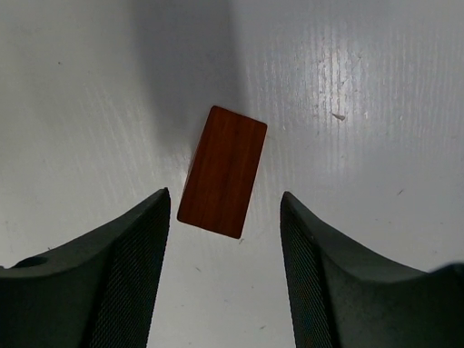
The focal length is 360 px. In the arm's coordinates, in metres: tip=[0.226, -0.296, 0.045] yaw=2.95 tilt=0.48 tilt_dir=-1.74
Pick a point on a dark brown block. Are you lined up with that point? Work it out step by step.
Dark brown block: pixel (223, 170)
Spot straight below the gripper: (225, 181)
Offset right in the image ≈ -0.001 m
Offset up in the image ≈ 0.003 m
Image right, in the arm's axes = (cos(yaw), sin(yaw)) = (cos(2.95), sin(2.95)) = (-0.982, 0.190)
Image up, in the arm's axes = (-sin(yaw), cos(yaw)) = (-0.190, -0.982)
Move = offset right × image right + offset up × image up = -0.001 × (-0.982, 0.190) + 0.003 × (-0.190, -0.982) = (0.000, -0.003) m
Target = tip + move = (0.226, -0.296) + (0.000, -0.003) = (0.226, -0.299) m
Distance to move = √(0.000² + (-0.003)²) = 0.003 m
Lined up (within 0.02 m)? 0.003 < 0.02, so yes
